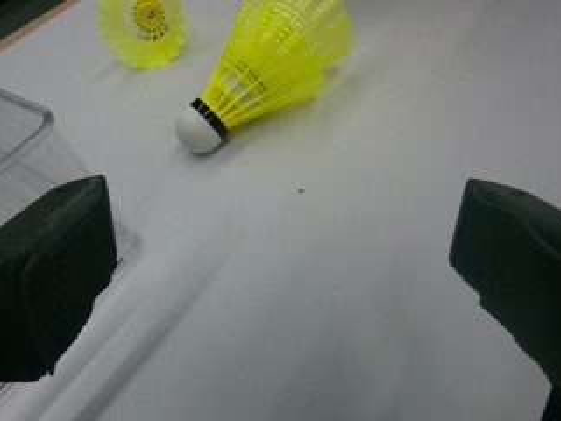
### Estimate the true distance between the spot at pixel (512,65) and the spot at pixel (69,172).
Roughly 9.3 inches in a straight line.

### Work out how far the spot at pixel (463,135) is from the spot at pixel (446,125).
Approximately 0.4 inches.

### From the camera, how far is the spot at pixel (293,97)?
Depth: 8.5 inches.

### the depth at the spot at pixel (463,135)?
7.7 inches, roughly.

